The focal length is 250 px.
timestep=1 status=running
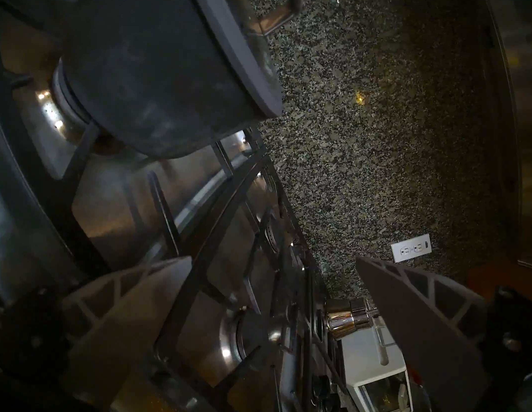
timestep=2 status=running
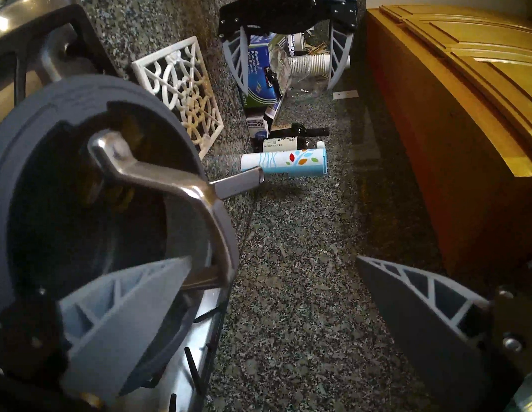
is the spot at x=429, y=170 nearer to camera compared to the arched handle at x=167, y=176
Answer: No
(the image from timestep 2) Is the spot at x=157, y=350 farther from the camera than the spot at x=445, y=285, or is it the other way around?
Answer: The spot at x=157, y=350 is the farther one.
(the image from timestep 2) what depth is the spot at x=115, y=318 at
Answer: I'd estimate 64 millimeters.
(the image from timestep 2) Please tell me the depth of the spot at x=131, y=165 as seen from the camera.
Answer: Roughly 95 millimeters from the viewpoint.
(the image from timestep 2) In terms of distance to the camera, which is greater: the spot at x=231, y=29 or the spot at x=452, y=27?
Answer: Probably the spot at x=452, y=27.
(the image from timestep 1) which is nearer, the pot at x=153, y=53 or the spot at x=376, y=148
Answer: The pot at x=153, y=53 is closer to the camera.
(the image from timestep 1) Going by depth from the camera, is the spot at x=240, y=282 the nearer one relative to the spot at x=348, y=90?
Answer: Yes
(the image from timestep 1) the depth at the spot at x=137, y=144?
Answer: It's about 154 millimeters away.
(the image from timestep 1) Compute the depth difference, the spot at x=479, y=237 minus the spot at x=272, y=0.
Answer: 162 millimeters behind.
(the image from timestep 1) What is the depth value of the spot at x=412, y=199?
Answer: Roughly 610 millimeters from the viewpoint.
